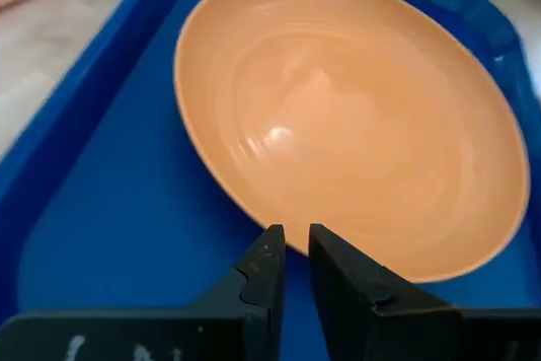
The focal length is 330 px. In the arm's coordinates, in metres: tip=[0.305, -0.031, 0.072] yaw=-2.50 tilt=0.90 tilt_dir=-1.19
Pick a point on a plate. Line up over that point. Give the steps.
Plate: pixel (353, 126)
Going straight down, the gripper lands at: (234, 294)
Offset right in the picture ≈ 0.084 m
Offset up in the picture ≈ 0.127 m
Picture right, in the arm's axes = (cos(yaw), sin(yaw)) = (cos(-2.50), sin(-2.50)) = (-0.801, -0.598)
Picture up, in the arm's axes = (-sin(yaw), cos(yaw)) = (0.598, -0.801)
Move = offset right × picture right + offset up × picture up = 0.084 × (-0.801, -0.598) + 0.127 × (0.598, -0.801) = (0.009, -0.152) m
New position = tip + move = (0.305, -0.031) + (0.009, -0.152) = (0.314, -0.183) m
Length of the move = √(0.009² + (-0.152)²) = 0.152 m
Already lined up (within 0.02 m)? 0.152 ≥ 0.02, so no
